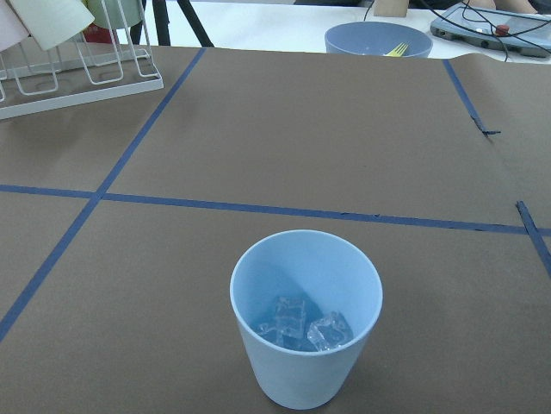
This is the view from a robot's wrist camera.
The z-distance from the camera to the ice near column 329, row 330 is 24.4 cm.
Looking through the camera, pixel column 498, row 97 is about 54.5 cm away.
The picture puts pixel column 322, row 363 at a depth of 18.3 cm.
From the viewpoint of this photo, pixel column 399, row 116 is 50.6 cm away.
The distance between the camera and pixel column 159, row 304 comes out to 29.5 cm.
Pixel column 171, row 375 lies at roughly 25.5 cm from the camera.
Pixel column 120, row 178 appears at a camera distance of 40.9 cm.
